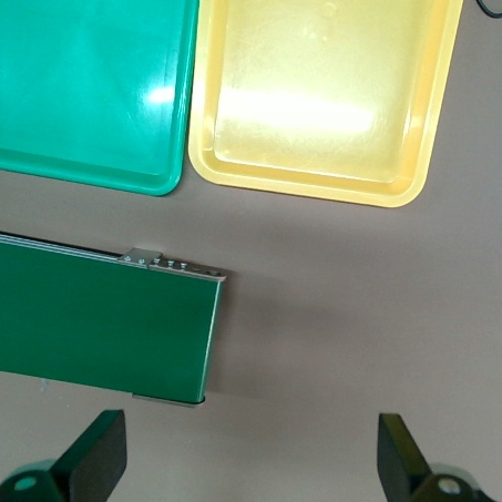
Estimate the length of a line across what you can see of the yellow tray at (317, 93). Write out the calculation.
Real size: about 26.4 cm
Edges: (194, 82), (440, 105)
Apparent size = sqrt((440 - 194)^2 + (105 - 82)^2) = 247 px
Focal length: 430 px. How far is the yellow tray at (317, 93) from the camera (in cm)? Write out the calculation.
Depth = focal length * real size / apparent size = 430 * 26.4 / 247 = 46.0 cm
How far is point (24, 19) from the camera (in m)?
0.45
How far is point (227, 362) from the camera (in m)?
0.56
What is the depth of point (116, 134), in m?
0.48
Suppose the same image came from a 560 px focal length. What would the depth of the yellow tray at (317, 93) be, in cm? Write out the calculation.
Depth = focal length * real size / apparent size = 560 * 26.4 / 247 = 59.9 cm
